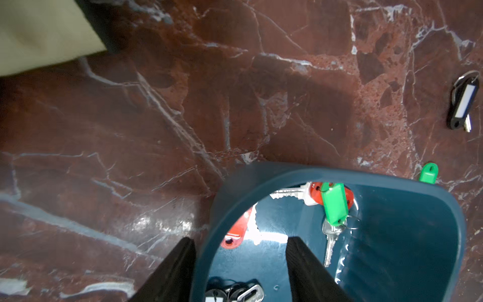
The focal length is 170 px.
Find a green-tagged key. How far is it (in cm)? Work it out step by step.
Pixel: (334, 198)
Opposite edges: (323, 205), (347, 201)
Span in pixels = sqrt((347 - 323)^2 + (205 - 201)^2) = 24 px
Real span ≈ 2.1 cm
Depth = focal length * real span / span in pixels = 170 * 2.1 / 24 = 14.9 cm
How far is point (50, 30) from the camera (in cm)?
8.1
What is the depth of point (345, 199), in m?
0.142
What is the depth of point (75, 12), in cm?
8.2
